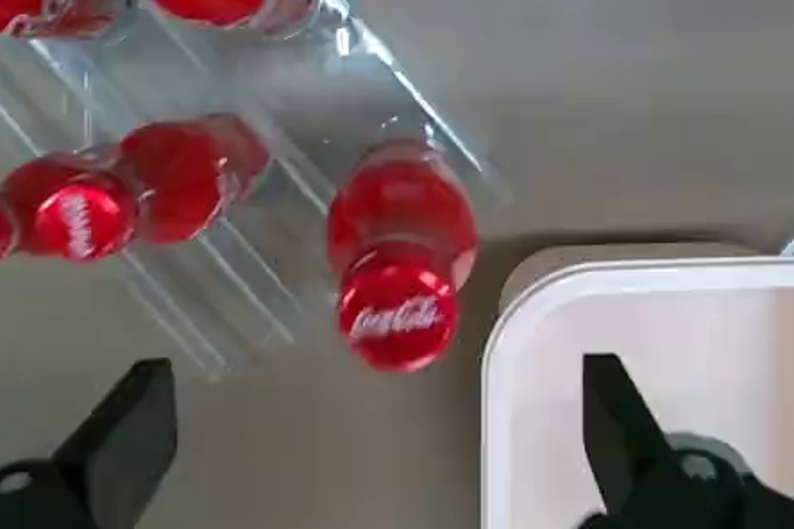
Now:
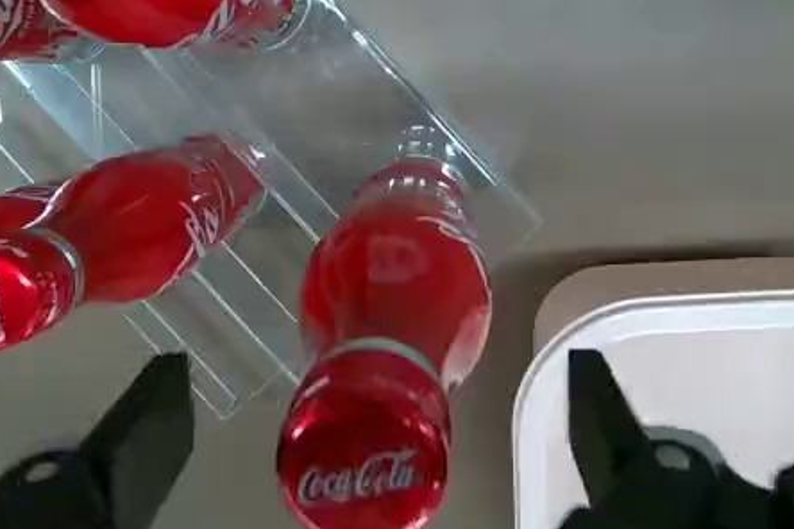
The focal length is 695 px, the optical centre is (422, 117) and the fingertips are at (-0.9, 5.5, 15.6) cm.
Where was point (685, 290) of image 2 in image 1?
[636, 260]
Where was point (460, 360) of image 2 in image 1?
[459, 265]
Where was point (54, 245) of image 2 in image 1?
[125, 183]
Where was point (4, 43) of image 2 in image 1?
[58, 22]
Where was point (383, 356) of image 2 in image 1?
[407, 244]
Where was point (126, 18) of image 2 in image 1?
[205, 2]
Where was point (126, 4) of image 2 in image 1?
out of view
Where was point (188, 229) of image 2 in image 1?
[218, 185]
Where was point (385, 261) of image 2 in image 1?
[399, 188]
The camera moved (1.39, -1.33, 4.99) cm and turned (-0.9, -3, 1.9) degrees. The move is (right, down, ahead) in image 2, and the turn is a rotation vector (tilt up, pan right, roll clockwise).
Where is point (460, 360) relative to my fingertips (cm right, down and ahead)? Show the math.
Same point in image 1: (459, 265)
Lens distortion: small
Without the rotation = (459, 265) rotated by (0.9, 3, -1.9) degrees = (500, 252)
Disparity in y = 252 − 360 = -108 px
Pixels from centre = 252 − 117 = 135 px
Depth = (focal length × move down − pixels from centre × move ahead) / disparity = (695 × (-1.33) − 135 × 4.99) / (-108) = (-924.35 − 673.65) / (-108) = -1598 / (-108) = 14.8 cm
Right of the camera = (x − centre x) × depth / focal length = (460 − 422) × 14.8 / 695 = 0.8 cm
Down from the camera = (y − centre y) × depth / focal length = (360 − 117) × 14.8 / 695 = 5.2 cm
From the fingertips = (right, down, depth) − fingertips = (0.8, 5.2, 14.8) − (-0.9, 5.5, 15.6) = (1.7, -0.3, -0.8) cm
Between the fingers? yes
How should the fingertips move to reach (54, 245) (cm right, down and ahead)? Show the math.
Same point in image 1: (125, 183)
Lens distortion: small
Without the rotation = (125, 183) rotated by (0.9, 3, -1.9) degrees = (170, 180)
Disparity in x = 170 − 54 = 116 px
Pixels from centre = 170 − 422 = -252 px
Depth = (focal length × move right − pixels from centre × move ahead) / disparity = (695 × 1.39 − (-252) × 4.99) / 116 = (966.05 − (-1257.48)) / 116 = 2223.53 / 116 = 19.2 cm
Right of the camera = (x − centre x) × depth / focal length = (54 − 422) × 19.2 / 695 = -10.2 cm
Down from the camera = (y − centre y) × depth / focal length = (245 − 117) × 19.2 / 695 = 3.5 cm
From the fingertips = (right, down, depth) − fingertips = (-10.2, 3.5, 19.2) − (-0.9, 5.5, 15.6) = (-9.3, -2.0, 3.6) cm
Between the fingers? no
